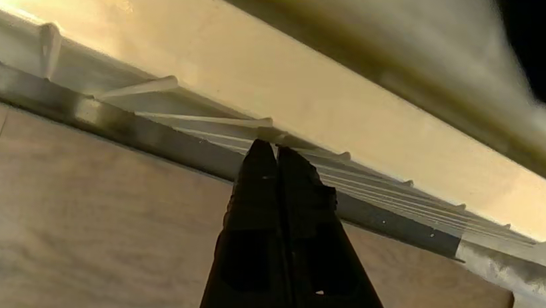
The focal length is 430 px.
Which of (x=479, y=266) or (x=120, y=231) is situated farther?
(x=479, y=266)

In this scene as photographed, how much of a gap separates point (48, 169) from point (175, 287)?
210mm

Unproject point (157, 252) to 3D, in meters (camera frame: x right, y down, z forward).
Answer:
(-0.142, 0.121, 0.508)

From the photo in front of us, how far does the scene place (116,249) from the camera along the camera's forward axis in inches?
19.07

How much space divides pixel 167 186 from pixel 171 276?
0.11 meters

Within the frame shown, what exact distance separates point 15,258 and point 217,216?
23.6cm

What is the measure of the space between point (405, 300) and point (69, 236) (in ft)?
1.77

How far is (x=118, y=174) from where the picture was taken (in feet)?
1.57

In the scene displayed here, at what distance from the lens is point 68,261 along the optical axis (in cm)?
45.9

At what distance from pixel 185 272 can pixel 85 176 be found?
6.83 inches

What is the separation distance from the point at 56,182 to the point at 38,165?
26 millimetres

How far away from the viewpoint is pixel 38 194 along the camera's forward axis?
44.0cm

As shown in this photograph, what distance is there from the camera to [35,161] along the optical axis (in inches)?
17.23

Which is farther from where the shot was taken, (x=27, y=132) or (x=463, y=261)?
(x=463, y=261)

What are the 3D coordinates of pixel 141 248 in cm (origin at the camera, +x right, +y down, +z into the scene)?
(-15.9, 11.3, 49.9)

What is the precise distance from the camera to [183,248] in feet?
1.72

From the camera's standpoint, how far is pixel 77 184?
459 millimetres

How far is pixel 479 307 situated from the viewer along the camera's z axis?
813mm

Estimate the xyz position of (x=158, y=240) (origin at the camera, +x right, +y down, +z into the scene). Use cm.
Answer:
(-14.0, 10.6, 50.8)

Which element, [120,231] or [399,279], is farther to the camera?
[399,279]

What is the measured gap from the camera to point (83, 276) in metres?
0.47
